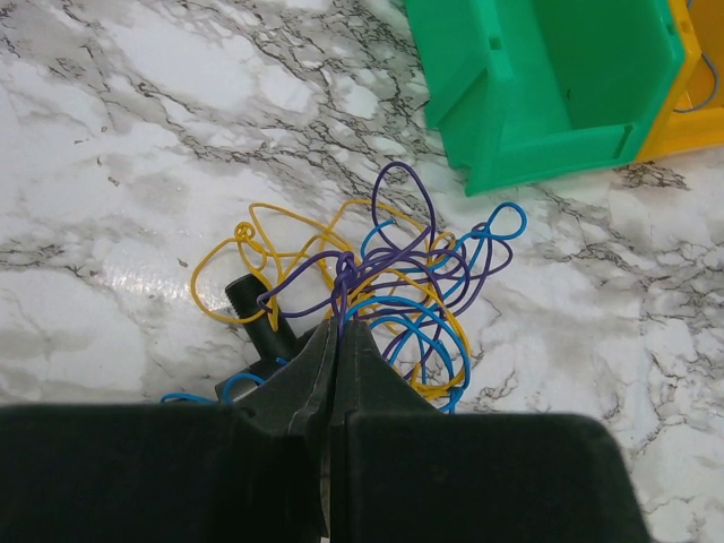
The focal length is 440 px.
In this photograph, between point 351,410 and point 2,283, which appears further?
point 2,283

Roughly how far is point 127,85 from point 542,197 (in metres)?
0.255

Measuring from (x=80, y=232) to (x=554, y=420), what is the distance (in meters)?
0.241

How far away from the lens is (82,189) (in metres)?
0.219

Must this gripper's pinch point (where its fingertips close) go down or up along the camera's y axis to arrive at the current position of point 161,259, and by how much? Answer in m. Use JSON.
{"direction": "up", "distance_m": 0.028}

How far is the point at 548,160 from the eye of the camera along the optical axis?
0.821ft

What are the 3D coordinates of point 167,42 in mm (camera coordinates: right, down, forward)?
(-109, -129, 242)

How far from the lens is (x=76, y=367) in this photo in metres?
0.206

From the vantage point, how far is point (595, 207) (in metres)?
0.303

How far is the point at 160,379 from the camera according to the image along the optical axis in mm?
214

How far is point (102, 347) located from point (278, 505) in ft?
0.633

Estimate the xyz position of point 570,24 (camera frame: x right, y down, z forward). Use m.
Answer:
(0.134, -0.165, 0.286)

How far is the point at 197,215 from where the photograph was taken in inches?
9.11

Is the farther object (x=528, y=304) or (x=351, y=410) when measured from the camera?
(x=528, y=304)

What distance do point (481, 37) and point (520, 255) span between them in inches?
5.17

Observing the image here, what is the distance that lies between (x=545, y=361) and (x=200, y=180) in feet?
0.747

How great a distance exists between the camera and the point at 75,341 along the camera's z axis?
207 mm

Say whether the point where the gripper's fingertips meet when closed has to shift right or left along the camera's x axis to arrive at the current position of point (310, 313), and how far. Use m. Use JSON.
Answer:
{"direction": "left", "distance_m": 0.023}

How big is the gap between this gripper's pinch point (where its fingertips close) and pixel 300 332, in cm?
9.2

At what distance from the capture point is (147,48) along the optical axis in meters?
0.238

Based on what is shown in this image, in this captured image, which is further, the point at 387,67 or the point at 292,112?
the point at 387,67

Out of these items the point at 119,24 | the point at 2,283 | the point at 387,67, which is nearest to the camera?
the point at 2,283

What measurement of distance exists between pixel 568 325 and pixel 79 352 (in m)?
0.275

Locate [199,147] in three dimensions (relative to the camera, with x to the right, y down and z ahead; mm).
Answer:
(-89, -70, 237)

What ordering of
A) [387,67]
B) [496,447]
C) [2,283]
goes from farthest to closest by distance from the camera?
[387,67], [2,283], [496,447]

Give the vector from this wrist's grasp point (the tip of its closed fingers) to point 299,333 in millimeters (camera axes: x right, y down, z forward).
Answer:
(-29, 11, 87)

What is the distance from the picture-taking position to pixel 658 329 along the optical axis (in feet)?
0.986
